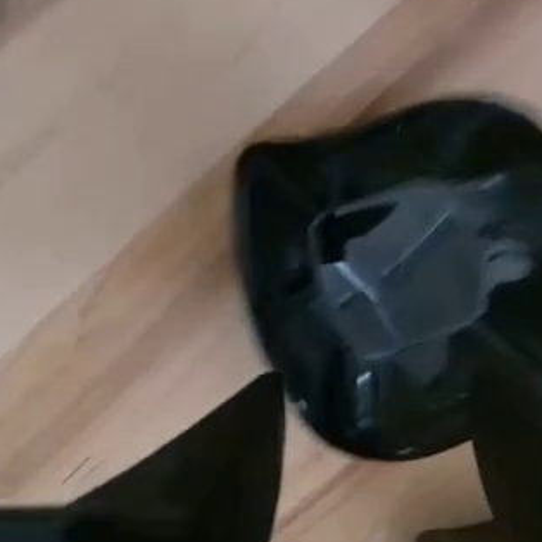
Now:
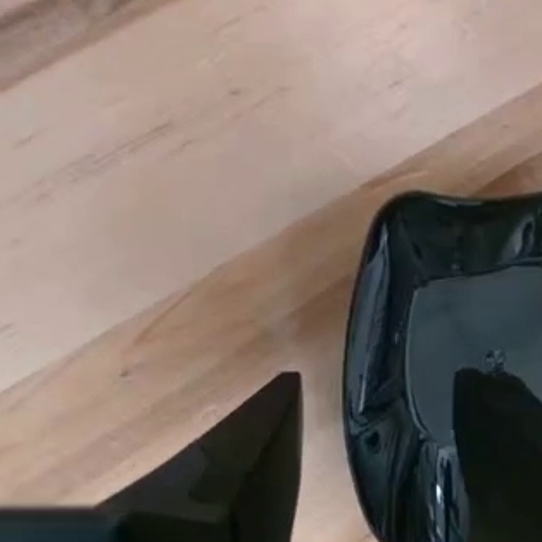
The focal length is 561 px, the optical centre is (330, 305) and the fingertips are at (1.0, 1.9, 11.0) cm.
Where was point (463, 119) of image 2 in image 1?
[319, 64]
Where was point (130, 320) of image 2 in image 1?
[70, 296]
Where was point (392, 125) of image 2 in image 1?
[256, 83]
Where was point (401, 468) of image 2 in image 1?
[326, 370]
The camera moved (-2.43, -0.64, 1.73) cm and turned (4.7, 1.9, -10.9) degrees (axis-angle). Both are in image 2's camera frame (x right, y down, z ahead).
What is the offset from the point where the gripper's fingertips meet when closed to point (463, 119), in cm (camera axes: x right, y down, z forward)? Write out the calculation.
Same point in image 1: (319, 64)
Lens distortion: small
With the camera's turn undone = (319, 64) rotated by (-4.7, -1.9, 10.9) degrees = (341, 117)
Disparity in x = 341 - 463 = -122 px
Pixels from centre = 341 - 330 = 11 px
Depth = (focal length × move right - pixels from centre × move ahead) / disparity = (561 × (-2.43) - 11 × 1.73) / (-122) = (-1363.23 - 19.03) / (-122) = -1382.26 / (-122) = 11.3 cm
Right of the camera = (x - centre x) × depth / focal length = (463 - 330) × 11.3 / 561 = 2.7 cm
Down from the camera = (y - centre y) × depth / focal length = (119 - 305) × 11.3 / 561 = -3.7 cm
From the fingertips = (right, down, depth) - fingertips = (2.7, -3.7, 11.3) - (1.0, 1.9, 11.0) = (1.7, -5.6, 0.3) cm
Is that point where the fingertips would close? no
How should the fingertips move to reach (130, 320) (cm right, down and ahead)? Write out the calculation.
Same point in image 1: (70, 296)
Lens distortion: small
With the camera's turn undone = (70, 296) rotated by (-4.7, -1.9, 10.9) degrees = (50, 290)
Disparity in x = 50 - 130 = -80 px
Pixels from centre = 50 - 330 = -280 px
Depth = (focal length × move right - pixels from centre × move ahead) / disparity = (561 × (-2.43) - (-280) × 1.73) / (-80) = (-1363.23 - (-484.4)) / (-80) = -878.83 / (-80) = 11.0 cm
Right of the camera = (x - centre x) × depth / focal length = (130 - 330) × 11.0 / 561 = -3.9 cm
Down from the camera = (y - centre y) × depth / focal length = (320 - 305) × 11.0 / 561 = 0.3 cm
From the fingertips = (right, down, depth) - fingertips = (-3.9, 0.3, 11.0) - (1.0, 1.9, 11.0) = (-4.9, -1.6, 0.0) cm
Is that point where the fingertips would close? maybe
